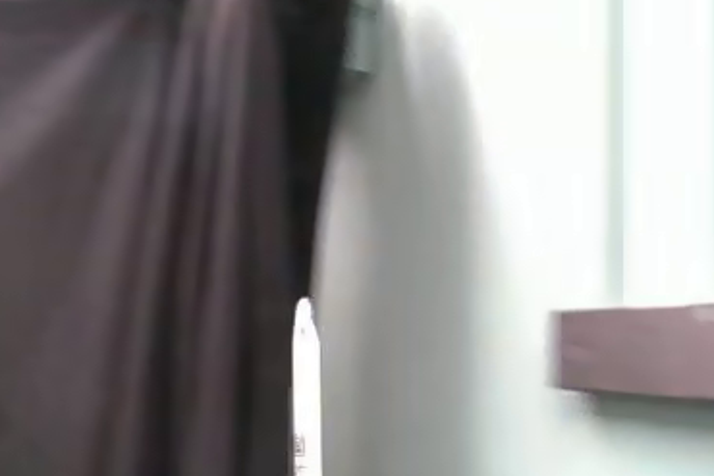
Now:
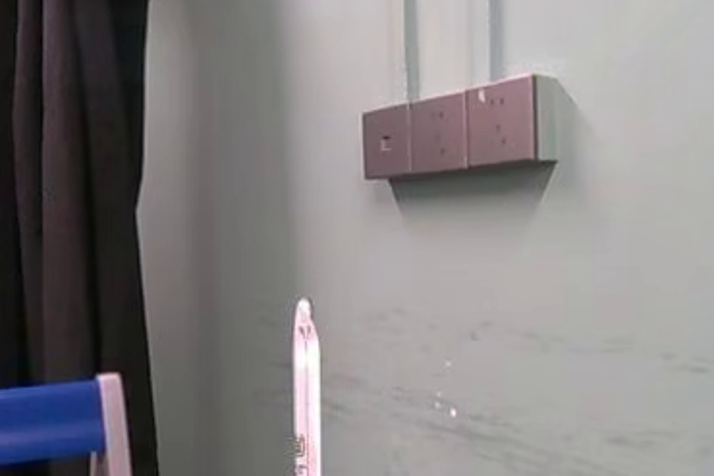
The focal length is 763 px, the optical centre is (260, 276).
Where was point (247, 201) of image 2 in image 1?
[419, 381]
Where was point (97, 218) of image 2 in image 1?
[253, 395]
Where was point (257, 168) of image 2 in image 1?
[432, 348]
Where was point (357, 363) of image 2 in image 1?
out of view
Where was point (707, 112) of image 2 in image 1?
out of view
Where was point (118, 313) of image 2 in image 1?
out of view
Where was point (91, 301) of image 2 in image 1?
out of view
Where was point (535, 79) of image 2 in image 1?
out of view
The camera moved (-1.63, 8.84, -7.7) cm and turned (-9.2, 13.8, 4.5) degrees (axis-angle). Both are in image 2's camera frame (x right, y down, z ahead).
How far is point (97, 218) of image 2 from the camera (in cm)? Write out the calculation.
Same point in image 1: (253, 395)
Lens distortion: small
Without the rotation = (253, 395) rotated by (9.2, -13.8, -4.5) degrees = (71, 280)
Parallax in y = 280 − 218 = 62 px
Pixels from centre = 280 − 276 = 4 px
Depth = (focal length × move down − pixels from centre × move ahead) / parallax = (763 × 8.84 − 4 × (-7.7)) / 62 = (6744.92 − (-30.8)) / 62 = 6775.72 / 62 = 109.3 cm
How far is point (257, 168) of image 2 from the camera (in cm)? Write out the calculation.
Same point in image 1: (432, 348)
Lens distortion: small
Without the rotation = (432, 348) rotated by (9.2, -13.8, -4.5) degrees = (245, 218)
Parallax in y = 218 − 168 = 50 px
Pixels from centre = 218 − 276 = -58 px
Depth = (focal length × move down − pixels from centre × move ahead) / parallax = (763 × 8.84 − (-58) × (-7.7)) / 50 = (6744.92 − 446.6) / 50 = 6298.32 / 50 = 126.0 cm
